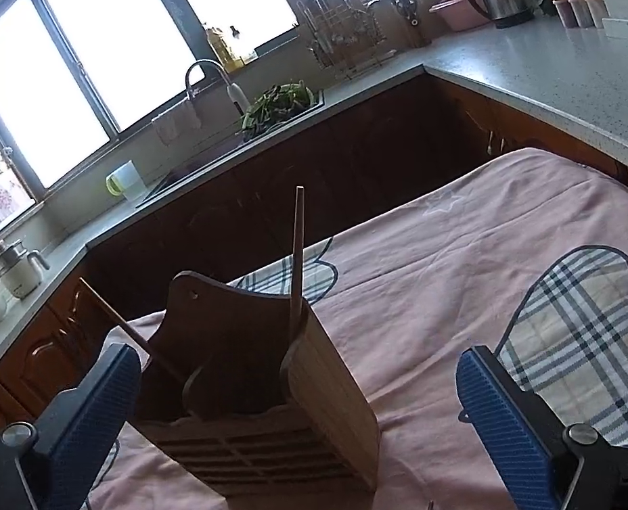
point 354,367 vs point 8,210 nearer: point 354,367
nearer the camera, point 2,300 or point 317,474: point 317,474
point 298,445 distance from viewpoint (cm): 24.2
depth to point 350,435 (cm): 25.8
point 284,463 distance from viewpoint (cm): 25.9
